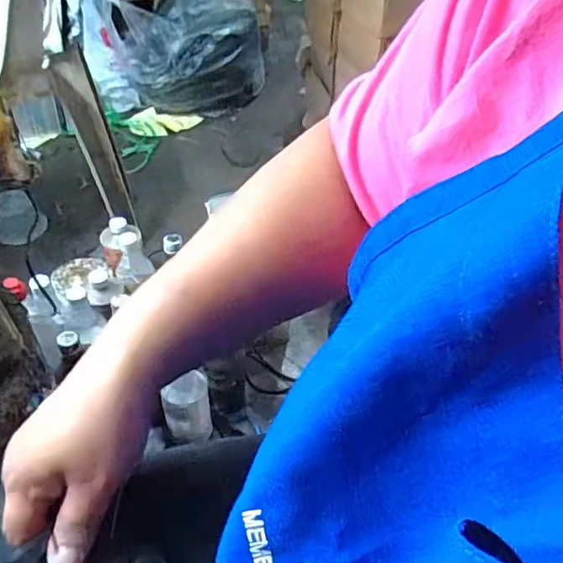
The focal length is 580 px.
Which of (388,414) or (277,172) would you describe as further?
(277,172)

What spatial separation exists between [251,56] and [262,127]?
0.722 ft

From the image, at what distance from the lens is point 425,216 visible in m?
0.22

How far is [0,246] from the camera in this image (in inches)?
46.83

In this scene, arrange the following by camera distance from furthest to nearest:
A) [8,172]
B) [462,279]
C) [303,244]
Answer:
[8,172]
[303,244]
[462,279]

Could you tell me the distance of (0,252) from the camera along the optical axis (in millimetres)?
1191

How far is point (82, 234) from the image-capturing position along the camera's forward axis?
4.072ft

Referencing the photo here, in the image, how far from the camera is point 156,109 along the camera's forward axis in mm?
1580

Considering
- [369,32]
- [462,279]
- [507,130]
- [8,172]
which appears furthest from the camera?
[369,32]

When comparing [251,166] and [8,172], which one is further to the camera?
[251,166]

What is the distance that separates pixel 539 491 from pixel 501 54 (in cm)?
14.0

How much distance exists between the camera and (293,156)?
1.198 ft

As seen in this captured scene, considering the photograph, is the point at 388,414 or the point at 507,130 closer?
the point at 388,414

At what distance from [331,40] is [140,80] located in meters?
0.59

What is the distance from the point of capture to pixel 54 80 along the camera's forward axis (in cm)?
93.4

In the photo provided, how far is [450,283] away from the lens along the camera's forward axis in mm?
169

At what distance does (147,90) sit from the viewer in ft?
5.10

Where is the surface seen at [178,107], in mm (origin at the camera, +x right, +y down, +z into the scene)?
(-278, -459, 1603)

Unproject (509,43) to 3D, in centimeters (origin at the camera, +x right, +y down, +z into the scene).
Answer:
(7.3, -7.6, 20.4)

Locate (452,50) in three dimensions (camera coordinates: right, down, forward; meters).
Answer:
(0.066, -0.089, 0.246)

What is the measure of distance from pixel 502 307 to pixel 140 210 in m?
1.30

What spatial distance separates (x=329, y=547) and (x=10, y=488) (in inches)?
7.42

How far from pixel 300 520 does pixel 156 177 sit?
135.4 cm
